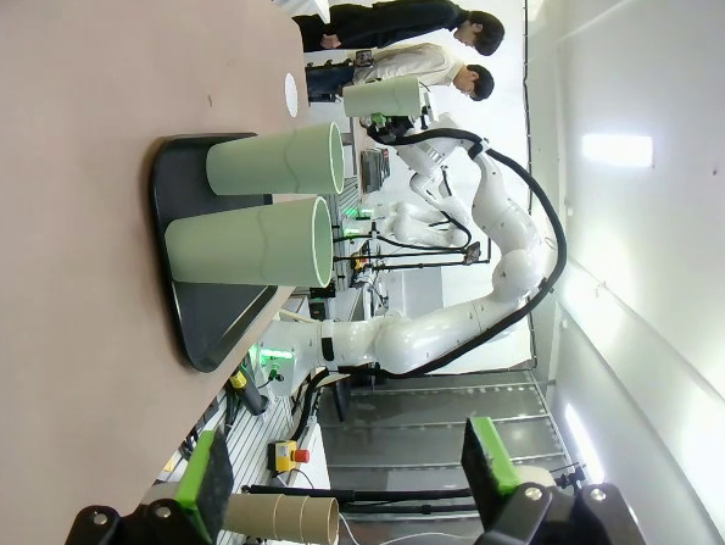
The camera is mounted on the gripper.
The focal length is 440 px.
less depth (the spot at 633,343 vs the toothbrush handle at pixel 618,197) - no toothbrush handle in view
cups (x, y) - 260,239
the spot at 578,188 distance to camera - 3.54 metres
